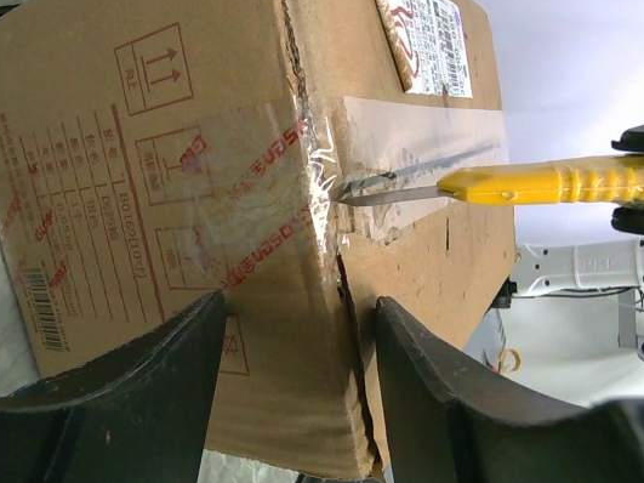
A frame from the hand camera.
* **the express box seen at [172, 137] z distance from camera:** 14.8 cm
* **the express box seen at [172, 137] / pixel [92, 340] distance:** 10.2 cm
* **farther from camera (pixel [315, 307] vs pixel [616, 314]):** pixel [616, 314]
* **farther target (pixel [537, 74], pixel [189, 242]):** pixel [537, 74]
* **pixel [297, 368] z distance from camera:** 14.3 cm
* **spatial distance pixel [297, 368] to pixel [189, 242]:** 5.3 cm
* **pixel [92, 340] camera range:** 19.7 cm
